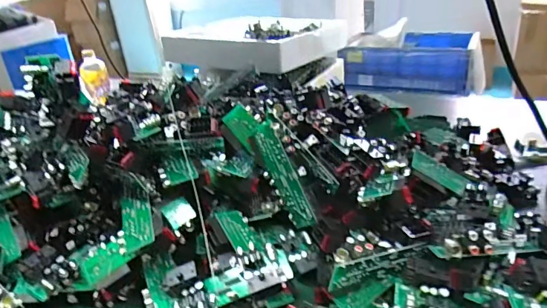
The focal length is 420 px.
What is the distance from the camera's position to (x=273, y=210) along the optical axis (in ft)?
1.802

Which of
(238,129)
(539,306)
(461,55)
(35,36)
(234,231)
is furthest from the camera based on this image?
(461,55)

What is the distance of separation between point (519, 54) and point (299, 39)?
214.8cm

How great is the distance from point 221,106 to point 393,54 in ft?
5.130

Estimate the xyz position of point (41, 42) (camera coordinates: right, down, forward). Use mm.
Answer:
(-870, -419, 1556)

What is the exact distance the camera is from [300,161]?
0.556 meters

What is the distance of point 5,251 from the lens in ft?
1.725

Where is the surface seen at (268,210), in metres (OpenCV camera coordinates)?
(-0.006, 0.074, 0.550)

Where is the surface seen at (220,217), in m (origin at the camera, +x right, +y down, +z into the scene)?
(-0.068, 0.082, 0.535)

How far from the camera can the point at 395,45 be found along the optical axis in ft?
7.172

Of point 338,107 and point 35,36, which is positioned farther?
point 35,36

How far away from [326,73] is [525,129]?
0.463 m

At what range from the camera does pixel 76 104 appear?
1.629ft

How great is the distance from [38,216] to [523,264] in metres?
0.595

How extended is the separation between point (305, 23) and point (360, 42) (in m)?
1.308

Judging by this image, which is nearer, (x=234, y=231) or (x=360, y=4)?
(x=234, y=231)

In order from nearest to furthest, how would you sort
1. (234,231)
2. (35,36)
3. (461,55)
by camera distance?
(234,231) < (35,36) < (461,55)

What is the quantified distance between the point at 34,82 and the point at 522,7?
273.9cm

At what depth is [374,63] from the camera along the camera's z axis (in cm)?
210.6

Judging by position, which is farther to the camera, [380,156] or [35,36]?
[35,36]

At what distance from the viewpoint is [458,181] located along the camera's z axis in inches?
20.87

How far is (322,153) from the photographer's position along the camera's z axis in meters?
0.522

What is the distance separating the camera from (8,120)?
2.096 feet
